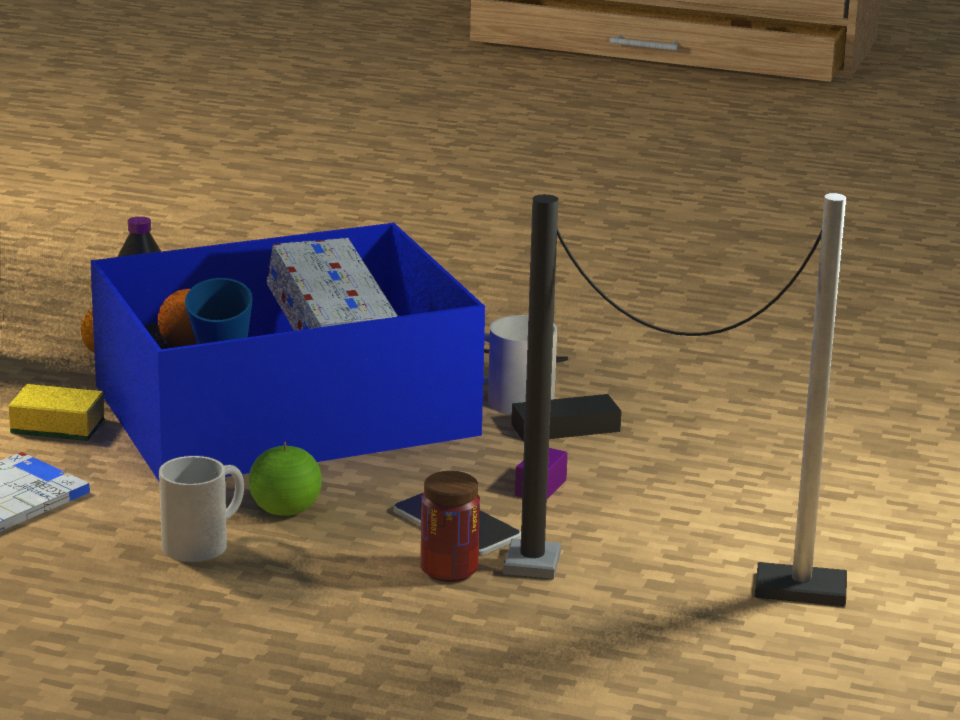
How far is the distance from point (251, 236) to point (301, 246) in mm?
575

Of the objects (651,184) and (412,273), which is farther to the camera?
(651,184)

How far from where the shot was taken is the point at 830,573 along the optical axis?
2.576 meters

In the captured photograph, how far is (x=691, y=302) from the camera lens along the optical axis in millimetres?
3312

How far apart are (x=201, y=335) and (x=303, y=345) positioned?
12.8 centimetres

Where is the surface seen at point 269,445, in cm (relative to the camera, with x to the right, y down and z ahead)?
(-24.6, 10.0, 279.3)

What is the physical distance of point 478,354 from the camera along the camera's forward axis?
285.9cm

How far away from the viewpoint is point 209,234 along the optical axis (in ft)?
11.515

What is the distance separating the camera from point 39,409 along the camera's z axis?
285.9 centimetres

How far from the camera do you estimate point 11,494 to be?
2.707 meters

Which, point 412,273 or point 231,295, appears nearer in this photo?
point 231,295

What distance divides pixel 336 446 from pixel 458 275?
2.011 ft

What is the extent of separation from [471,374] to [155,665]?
63.3 centimetres

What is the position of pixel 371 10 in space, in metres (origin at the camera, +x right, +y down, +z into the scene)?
(-0.211, -0.678, 4.646)

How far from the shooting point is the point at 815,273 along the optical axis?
3.424 metres

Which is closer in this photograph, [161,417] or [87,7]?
[161,417]

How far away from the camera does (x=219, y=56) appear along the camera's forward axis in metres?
4.339
